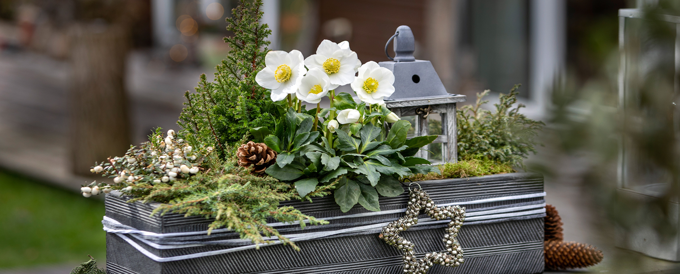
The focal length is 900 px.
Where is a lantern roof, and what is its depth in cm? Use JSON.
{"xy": [411, 70], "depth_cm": 132.3}
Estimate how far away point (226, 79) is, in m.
1.234
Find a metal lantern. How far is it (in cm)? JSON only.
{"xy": [422, 96], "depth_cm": 132.2}
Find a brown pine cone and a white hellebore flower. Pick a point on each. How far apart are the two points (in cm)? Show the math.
Brown pine cone: at (570, 255), depth ≈ 139.5 cm
White hellebore flower: at (335, 63), depth ≈ 120.8 cm
Offset in the image plane ≈ 46.3 cm
Depth offset = 139.5 − 120.8 = 18.7 cm
Total distance = √(offset in the image plane² + depth offset²) = √(46.3² + 18.7²) = 49.9 cm
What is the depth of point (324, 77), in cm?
119.2
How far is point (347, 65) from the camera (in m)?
1.213
